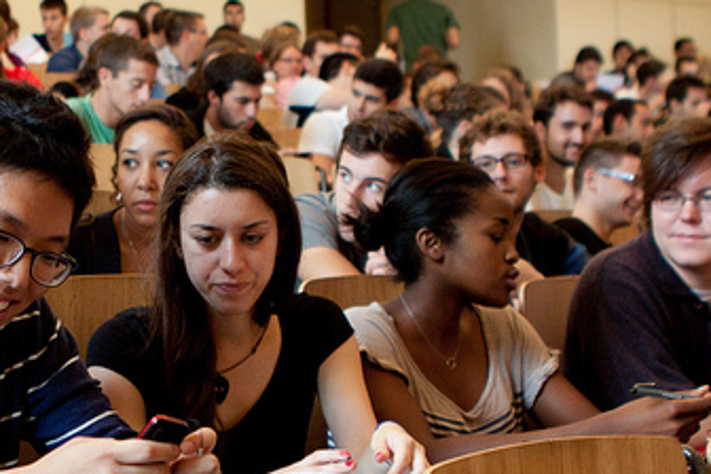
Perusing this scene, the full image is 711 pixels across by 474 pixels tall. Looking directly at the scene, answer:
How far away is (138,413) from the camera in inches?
71.2

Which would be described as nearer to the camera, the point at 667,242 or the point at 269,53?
the point at 667,242

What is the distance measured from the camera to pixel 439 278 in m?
2.26

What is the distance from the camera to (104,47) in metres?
4.17

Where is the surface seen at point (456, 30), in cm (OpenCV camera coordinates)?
(84, -175, 1001)

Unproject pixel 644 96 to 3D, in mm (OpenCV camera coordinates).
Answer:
(2147, -1047, 8911)

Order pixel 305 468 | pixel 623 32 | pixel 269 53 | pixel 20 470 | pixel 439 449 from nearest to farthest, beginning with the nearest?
pixel 20 470
pixel 305 468
pixel 439 449
pixel 269 53
pixel 623 32

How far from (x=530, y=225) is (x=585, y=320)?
1138mm

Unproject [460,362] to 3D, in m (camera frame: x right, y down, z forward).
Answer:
(0.20, 0.25, 2.26)

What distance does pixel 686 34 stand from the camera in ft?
38.5

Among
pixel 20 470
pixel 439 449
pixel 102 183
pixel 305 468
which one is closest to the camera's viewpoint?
pixel 20 470

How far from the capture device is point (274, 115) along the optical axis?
6184 millimetres

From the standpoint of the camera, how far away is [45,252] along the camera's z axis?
133cm

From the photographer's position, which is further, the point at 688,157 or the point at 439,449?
the point at 688,157

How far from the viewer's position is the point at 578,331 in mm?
2496

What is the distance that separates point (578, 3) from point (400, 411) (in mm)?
9566

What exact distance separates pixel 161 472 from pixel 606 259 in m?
1.48

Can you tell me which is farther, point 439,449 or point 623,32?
point 623,32

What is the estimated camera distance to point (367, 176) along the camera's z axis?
10.2 feet

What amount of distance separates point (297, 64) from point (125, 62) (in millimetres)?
2944

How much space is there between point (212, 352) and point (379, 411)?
33 centimetres

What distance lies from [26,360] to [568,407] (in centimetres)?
114

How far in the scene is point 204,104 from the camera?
4.40 meters
